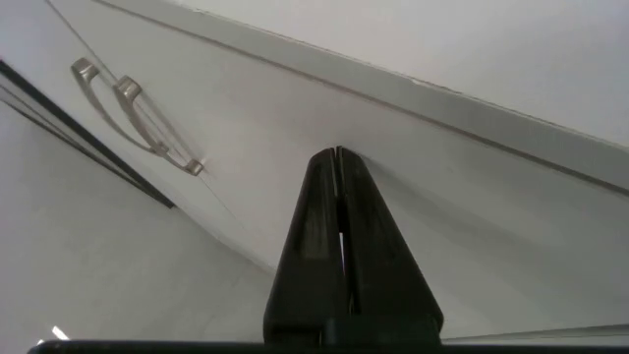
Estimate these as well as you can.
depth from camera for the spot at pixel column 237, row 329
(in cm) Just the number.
86.6
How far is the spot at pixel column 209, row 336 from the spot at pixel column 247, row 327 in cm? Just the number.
10.5
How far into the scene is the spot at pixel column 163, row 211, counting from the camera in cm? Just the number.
105.0
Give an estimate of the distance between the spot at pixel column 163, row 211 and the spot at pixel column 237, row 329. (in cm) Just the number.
45.3
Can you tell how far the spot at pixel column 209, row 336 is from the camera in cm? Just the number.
86.6
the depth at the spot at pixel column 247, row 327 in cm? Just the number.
86.5
